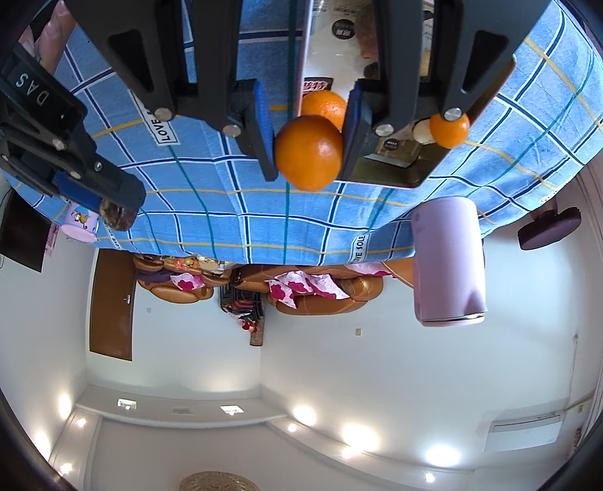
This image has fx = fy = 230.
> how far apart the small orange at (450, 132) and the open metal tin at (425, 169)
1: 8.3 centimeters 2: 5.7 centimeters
1
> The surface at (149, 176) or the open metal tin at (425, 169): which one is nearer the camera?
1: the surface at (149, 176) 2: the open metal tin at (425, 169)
2
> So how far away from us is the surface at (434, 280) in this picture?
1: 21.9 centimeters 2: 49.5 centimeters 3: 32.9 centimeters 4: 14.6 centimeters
3
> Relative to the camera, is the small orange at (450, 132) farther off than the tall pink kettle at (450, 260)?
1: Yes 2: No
2
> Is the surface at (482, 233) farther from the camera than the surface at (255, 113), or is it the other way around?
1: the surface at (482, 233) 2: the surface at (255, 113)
1
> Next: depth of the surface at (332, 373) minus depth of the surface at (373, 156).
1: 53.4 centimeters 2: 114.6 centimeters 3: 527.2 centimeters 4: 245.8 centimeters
4
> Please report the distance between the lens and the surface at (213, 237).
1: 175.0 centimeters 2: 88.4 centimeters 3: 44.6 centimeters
3
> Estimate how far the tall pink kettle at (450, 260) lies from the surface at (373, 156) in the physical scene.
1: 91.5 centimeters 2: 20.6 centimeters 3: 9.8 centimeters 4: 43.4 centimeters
2
